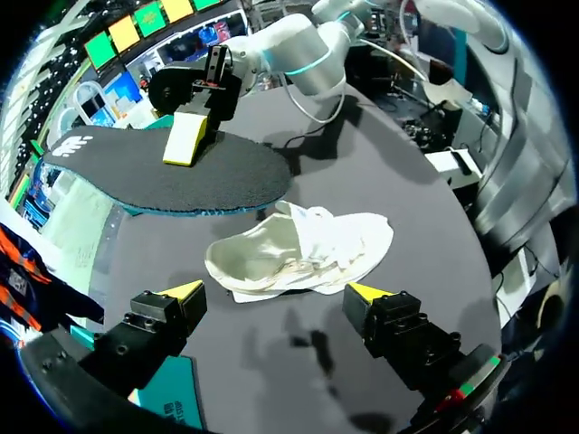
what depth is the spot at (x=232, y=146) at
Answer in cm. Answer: 14.5cm
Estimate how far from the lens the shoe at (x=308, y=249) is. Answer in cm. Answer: 17.1cm
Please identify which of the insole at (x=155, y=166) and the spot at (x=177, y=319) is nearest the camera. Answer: The spot at (x=177, y=319)
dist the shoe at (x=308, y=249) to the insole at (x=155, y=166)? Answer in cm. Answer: 14.2cm
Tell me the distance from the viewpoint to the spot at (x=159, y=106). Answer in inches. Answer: 6.2in
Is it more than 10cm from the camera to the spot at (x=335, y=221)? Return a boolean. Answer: True
